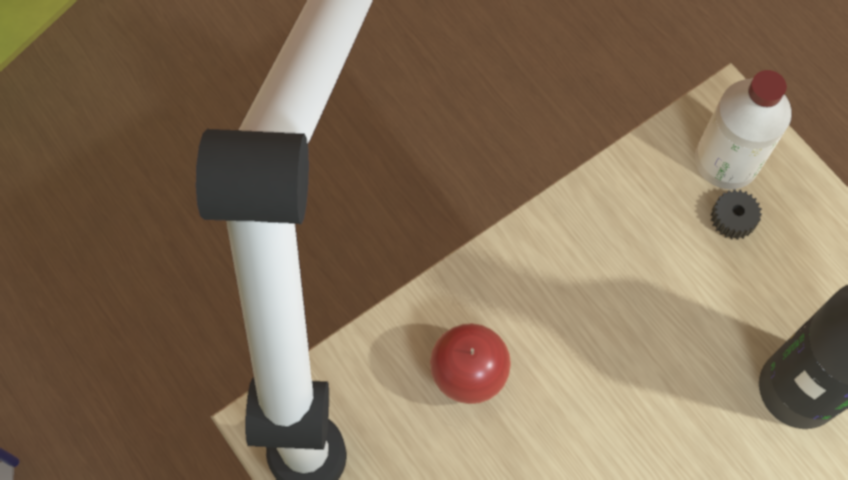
Q1. Tell me by how much point (806, 358) is farther from the camera than point (297, 148). Measure in cm. Leave out the unit.
A1. 28.3

Q2. Which has more distance from the camera: point (688, 82) or point (783, 83)?
A2. point (688, 82)

Q3. How far is the bottle at (743, 130) located from the gear at (739, 207)? Measure in cm. Leave out the unit.
A3. 10.2

Q4. What's the z-distance of the gear at (739, 207) from the camera? Measure in cm. Leave out the unit.
A4. 111.5

